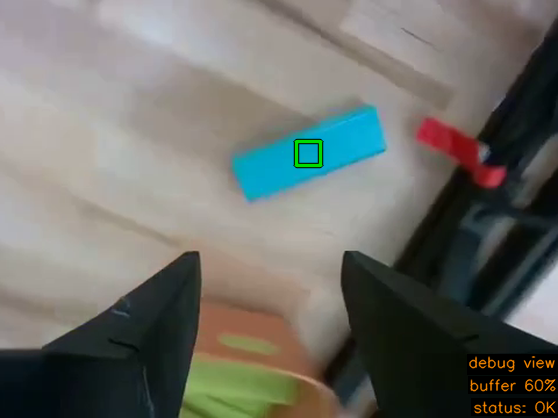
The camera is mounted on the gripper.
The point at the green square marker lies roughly 9.5 cm from the fingertips.
